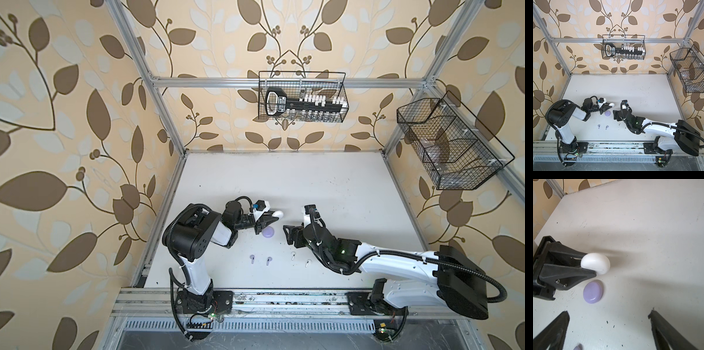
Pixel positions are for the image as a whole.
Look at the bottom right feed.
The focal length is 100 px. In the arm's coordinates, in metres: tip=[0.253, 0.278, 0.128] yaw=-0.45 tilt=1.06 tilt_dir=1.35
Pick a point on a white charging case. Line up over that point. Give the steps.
White charging case: pixel (599, 263)
Going straight down, the gripper lands at: (630, 320)
Offset right in the picture ≈ -0.021 m
Offset up in the picture ≈ 0.070 m
Picture right, in the arm's axes = (cos(yaw), sin(yaw)) = (cos(-0.45), sin(-0.45)) = (0.900, -0.435)
Picture up, in the arm's axes = (-sin(yaw), cos(yaw)) = (0.435, 0.900)
Move = offset right · picture right + offset up · picture up = -0.021 · (0.900, -0.435) + 0.070 · (0.435, 0.900) = (0.012, 0.072) m
Goal = tip + move = (0.253, 0.278) + (0.012, 0.072) = (0.265, 0.350) m
Length of the move = √(0.012² + 0.072²) = 0.073 m
Lined up already (within 0.02 m)? 0.073 ≥ 0.02, so no
